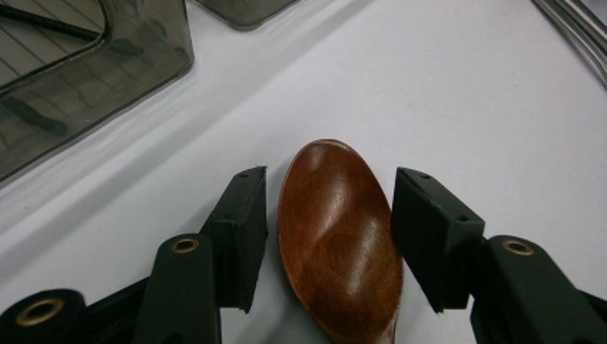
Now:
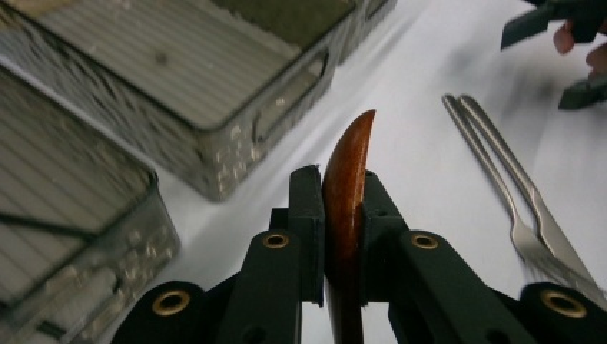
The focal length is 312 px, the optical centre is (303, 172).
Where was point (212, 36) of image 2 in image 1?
out of view
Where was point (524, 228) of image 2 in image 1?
out of view
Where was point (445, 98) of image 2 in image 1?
out of view
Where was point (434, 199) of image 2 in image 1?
[507, 63]
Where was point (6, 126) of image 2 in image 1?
out of view
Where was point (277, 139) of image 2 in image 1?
out of view
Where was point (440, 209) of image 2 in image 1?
[515, 73]
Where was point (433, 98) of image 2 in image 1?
out of view
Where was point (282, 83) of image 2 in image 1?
out of view
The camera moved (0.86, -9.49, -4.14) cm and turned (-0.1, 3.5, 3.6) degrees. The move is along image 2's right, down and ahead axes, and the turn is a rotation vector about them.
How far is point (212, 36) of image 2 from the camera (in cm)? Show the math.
Same point in image 1: out of view, so can't triangulate
Depth ≈ 28.7 cm
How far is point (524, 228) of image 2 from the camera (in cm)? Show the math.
Same point in image 1: out of view, so can't triangulate
Depth ≈ 23.2 cm
